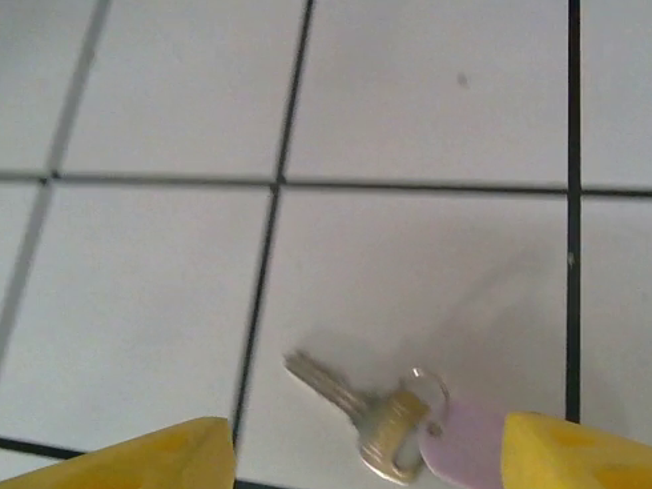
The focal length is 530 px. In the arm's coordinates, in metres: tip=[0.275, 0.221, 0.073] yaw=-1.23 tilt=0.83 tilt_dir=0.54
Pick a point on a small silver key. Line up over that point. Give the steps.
Small silver key: pixel (358, 411)
Spot straight below the gripper: (413, 439)
Offset right in the picture ≈ -0.016 m
Offset up in the picture ≈ 0.008 m
Picture right, in the arm's axes = (cos(yaw), sin(yaw)) = (cos(-1.23), sin(-1.23)) = (0.334, -0.942)
Picture up, in the arm's axes = (-sin(yaw), cos(yaw)) = (0.942, 0.334)
Move = offset right × picture right + offset up × picture up = -0.016 × (0.334, -0.942) + 0.008 × (0.942, 0.334) = (0.002, 0.018) m
Target = tip + move = (0.275, 0.221) + (0.002, 0.018) = (0.277, 0.239) m
Length of the move = √(0.002² + 0.018²) = 0.018 m
Lined up already (within 0.02 m)? 0.018 < 0.02, so yes
